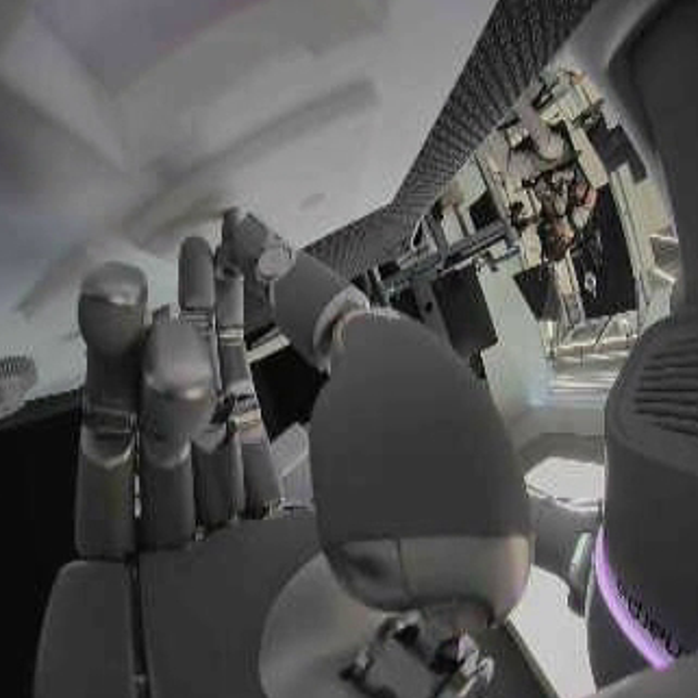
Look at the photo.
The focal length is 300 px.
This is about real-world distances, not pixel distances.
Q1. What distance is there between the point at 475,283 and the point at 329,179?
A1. About 50 inches.

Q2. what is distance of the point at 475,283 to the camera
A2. That's 50 inches.

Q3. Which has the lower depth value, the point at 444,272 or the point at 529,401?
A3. The point at 444,272, by the look of it.

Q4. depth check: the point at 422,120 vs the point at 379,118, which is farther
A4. The point at 422,120, it's more distant.

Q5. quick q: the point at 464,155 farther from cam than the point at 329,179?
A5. Yes

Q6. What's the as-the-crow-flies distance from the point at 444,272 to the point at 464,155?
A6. ~43 inches

